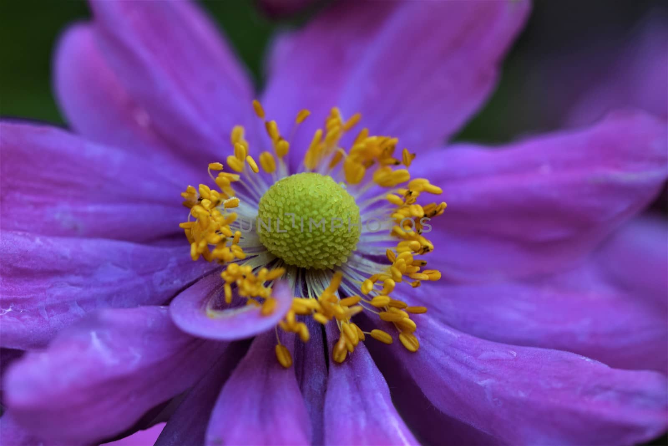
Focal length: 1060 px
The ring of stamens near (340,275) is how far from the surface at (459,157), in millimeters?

19 millimeters.

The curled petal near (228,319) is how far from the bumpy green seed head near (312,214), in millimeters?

12 millimeters.

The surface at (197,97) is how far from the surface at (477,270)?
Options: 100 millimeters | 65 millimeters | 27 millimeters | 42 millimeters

27 millimeters

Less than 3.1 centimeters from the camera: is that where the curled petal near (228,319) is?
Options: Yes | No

No

